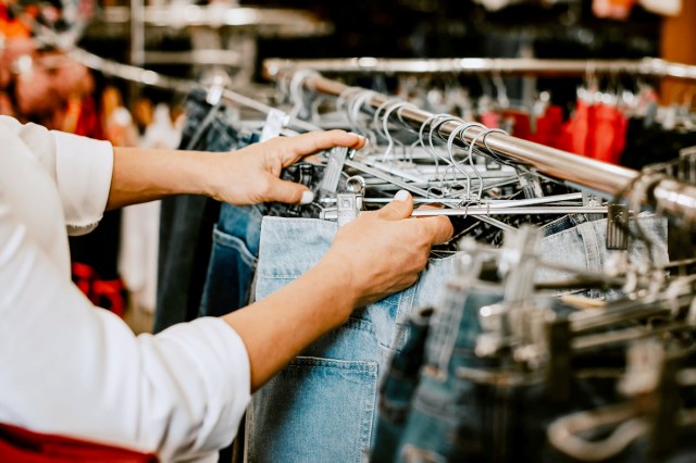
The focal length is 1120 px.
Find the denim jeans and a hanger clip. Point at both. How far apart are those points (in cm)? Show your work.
Denim jeans: pixel (190, 220), depth ~ 169.5 cm
Hanger clip: pixel (347, 202), depth ~ 126.0 cm
Offset in the image plane ~ 23.7 cm
Depth offset = 169.5 - 126.0 = 43.5 cm
Straight-line distance = sqrt(offset in the image plane**2 + depth offset**2) = sqrt(23.7**2 + 43.5**2) = 49.5 cm
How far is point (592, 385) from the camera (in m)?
0.941
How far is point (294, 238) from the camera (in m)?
1.260
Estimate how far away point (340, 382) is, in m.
1.244
